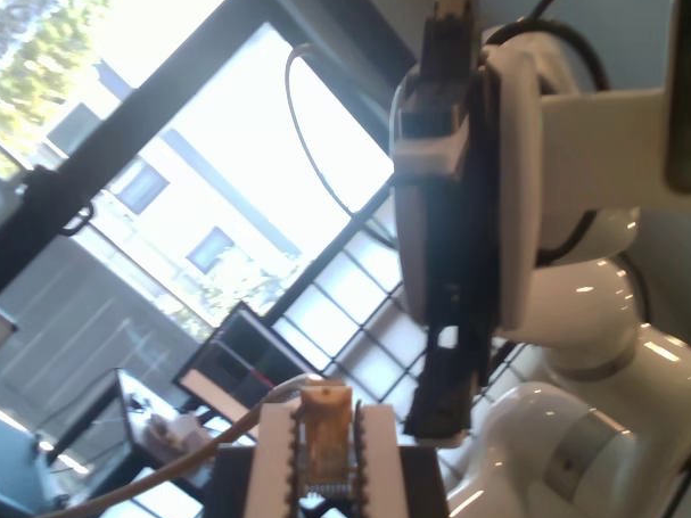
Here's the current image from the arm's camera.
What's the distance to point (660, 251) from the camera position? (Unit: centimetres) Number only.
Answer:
296.7
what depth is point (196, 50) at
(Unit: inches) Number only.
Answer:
113.3
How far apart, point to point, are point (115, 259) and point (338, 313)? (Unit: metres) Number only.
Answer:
1.016
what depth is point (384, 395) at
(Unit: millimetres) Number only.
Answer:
3245
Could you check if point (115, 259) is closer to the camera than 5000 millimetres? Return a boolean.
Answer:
true
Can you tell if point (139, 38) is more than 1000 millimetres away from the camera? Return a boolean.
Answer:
true
